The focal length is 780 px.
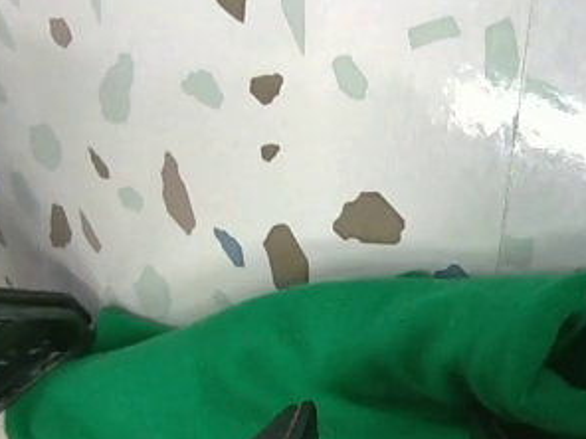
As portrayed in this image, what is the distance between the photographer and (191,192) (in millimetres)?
201

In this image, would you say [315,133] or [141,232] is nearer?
[315,133]

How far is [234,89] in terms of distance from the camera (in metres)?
0.175

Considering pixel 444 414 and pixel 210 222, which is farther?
pixel 210 222

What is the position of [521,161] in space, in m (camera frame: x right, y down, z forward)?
(0.037, -0.010, 0.126)

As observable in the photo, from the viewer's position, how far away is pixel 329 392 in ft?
0.507

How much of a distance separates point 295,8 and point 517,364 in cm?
8.2

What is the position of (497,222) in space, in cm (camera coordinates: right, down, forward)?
(3.6, 0.0, 13.3)

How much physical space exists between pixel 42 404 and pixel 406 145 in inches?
5.85

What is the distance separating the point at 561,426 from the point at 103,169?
0.516 feet

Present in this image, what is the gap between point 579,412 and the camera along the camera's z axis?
10.9 cm

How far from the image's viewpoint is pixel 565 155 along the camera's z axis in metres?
0.120

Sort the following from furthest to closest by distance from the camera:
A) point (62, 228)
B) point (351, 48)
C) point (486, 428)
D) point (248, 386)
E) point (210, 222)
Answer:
point (62, 228) → point (210, 222) → point (248, 386) → point (351, 48) → point (486, 428)

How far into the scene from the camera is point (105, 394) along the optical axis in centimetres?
20.8

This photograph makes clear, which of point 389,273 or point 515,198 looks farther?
point 389,273

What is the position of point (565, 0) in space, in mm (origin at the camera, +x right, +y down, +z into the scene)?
(39, -32, 113)

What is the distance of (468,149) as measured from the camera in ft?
0.438

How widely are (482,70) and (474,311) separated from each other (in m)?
0.039

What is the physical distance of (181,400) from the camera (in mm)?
183

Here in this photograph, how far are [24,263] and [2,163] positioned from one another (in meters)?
0.039

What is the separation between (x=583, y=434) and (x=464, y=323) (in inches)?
0.97

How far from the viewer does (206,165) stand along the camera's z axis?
0.630 feet

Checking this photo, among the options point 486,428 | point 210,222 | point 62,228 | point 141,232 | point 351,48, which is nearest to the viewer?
point 486,428
